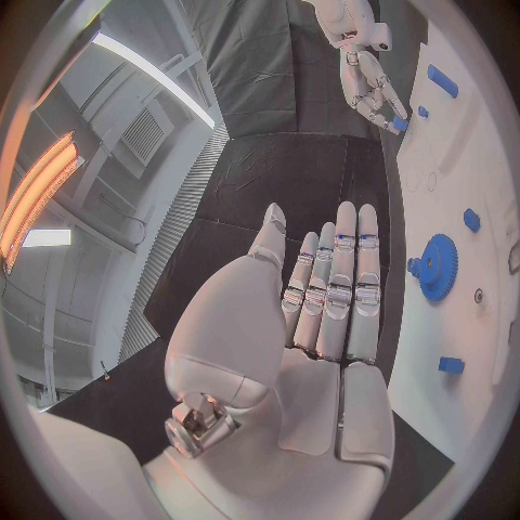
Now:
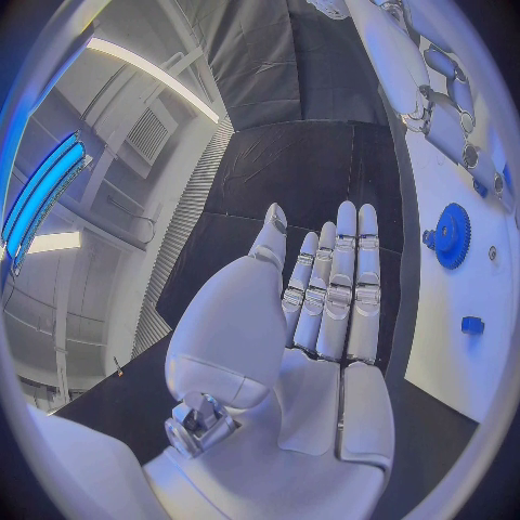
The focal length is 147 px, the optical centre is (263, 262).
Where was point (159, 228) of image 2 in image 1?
[150, 230]
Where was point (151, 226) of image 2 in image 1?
[142, 228]
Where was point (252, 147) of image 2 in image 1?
[246, 156]
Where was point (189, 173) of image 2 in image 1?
[182, 177]
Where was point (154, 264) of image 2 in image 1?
[143, 267]
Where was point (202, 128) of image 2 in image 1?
[197, 132]
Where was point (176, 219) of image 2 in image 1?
[167, 222]
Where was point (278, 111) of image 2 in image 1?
[274, 121]
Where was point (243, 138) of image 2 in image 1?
[237, 145]
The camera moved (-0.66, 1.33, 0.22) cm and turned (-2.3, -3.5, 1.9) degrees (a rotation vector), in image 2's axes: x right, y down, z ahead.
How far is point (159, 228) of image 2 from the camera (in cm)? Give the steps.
Match in image 1: (150, 230)
Lens distortion: too large to triangulate
Depth ≈ 138.5 cm
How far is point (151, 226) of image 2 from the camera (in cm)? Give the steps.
Match in image 1: (142, 228)
Lens distortion: too large to triangulate
Depth ≈ 141.5 cm
